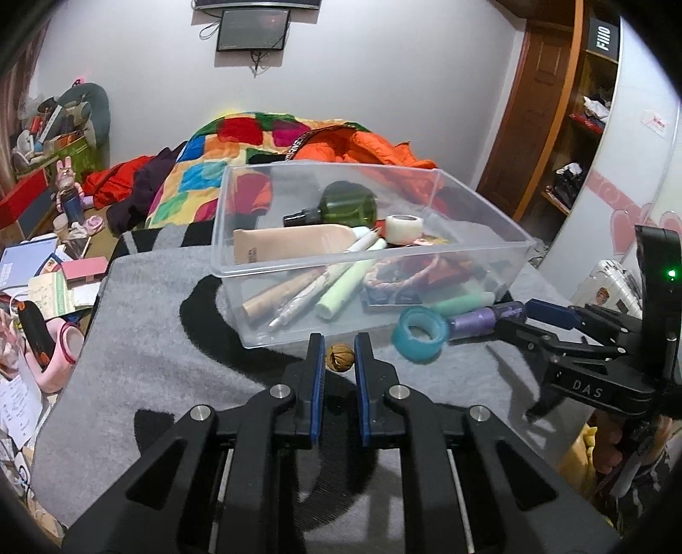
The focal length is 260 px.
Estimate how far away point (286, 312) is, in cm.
14.9
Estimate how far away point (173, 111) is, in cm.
114.5
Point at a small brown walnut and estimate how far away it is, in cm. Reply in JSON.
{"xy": [340, 358], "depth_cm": 11.7}
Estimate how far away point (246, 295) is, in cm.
12.9
